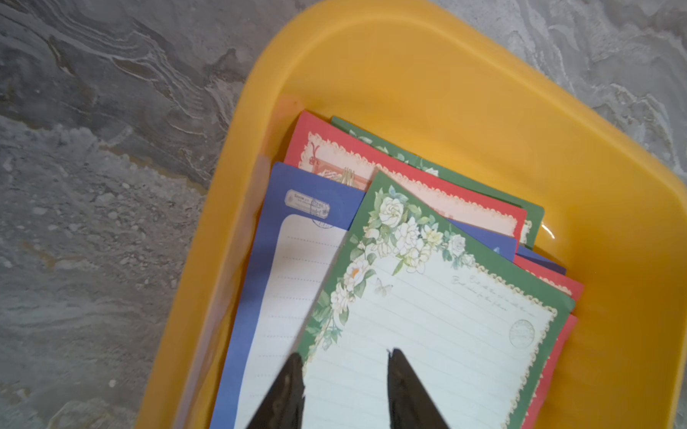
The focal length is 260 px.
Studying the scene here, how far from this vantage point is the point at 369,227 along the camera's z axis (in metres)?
0.132

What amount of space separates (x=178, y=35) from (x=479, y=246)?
0.181m

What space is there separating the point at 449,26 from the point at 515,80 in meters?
0.033

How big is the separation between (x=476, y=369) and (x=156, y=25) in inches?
9.36

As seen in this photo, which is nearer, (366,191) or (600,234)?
(366,191)

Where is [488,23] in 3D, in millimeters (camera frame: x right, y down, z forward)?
(96, -119, 170)

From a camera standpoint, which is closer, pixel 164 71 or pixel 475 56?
pixel 475 56

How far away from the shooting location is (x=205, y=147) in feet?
0.391

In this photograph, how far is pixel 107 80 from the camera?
0.107m

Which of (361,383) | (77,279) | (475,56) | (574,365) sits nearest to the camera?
(475,56)

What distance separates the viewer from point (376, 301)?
13.8 centimetres

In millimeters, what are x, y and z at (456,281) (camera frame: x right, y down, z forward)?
(66, 37, 148)

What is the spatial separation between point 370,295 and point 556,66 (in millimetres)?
214

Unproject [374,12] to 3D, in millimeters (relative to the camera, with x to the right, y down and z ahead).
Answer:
(9, -54, 74)

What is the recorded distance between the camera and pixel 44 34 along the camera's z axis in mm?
100

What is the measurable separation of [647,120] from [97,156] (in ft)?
1.329

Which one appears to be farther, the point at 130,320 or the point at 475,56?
the point at 130,320

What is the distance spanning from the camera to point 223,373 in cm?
11.6

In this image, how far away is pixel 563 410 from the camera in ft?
0.516

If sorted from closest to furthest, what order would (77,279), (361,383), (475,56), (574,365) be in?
(475,56) → (77,279) → (361,383) → (574,365)

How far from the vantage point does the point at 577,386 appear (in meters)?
0.155

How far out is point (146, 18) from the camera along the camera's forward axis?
0.111 metres

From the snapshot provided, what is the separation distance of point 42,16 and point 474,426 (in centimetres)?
28.7
